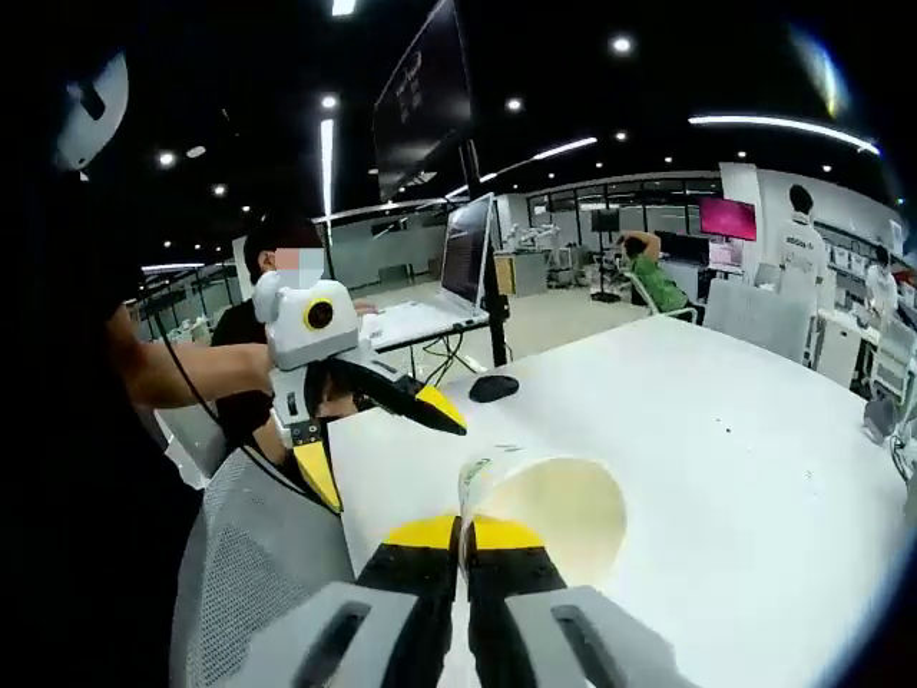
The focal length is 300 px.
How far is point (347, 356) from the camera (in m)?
0.260
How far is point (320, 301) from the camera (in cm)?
21.4
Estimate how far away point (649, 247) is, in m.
1.683
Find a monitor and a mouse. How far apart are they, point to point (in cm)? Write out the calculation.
Monitor: at (466, 251), depth ≈ 64.2 cm
Mouse: at (495, 387), depth ≈ 60.7 cm
Gap in the image plane ≈ 30.7 cm
Depth gap = 64.2 - 60.7 = 3.5 cm
Straight-line distance = √(gap in the image plane² + depth gap²) = √(30.7² + 3.5²) = 30.9 cm
